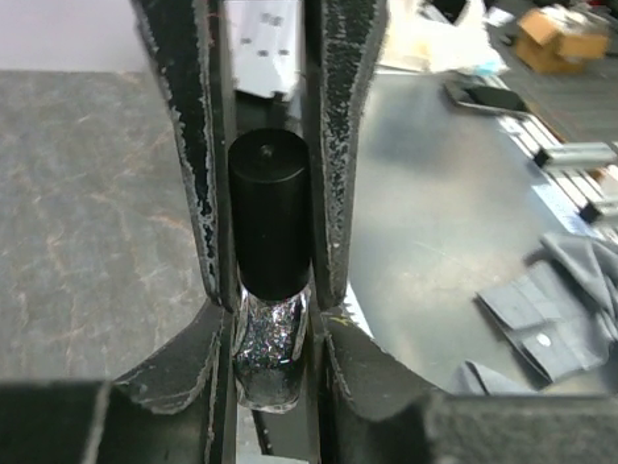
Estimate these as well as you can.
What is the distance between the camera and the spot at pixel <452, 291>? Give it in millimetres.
572
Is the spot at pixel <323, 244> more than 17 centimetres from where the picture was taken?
No.
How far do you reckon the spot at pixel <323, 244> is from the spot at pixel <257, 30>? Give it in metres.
0.387
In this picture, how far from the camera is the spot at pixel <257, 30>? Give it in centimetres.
43.8
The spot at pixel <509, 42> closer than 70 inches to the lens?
No.
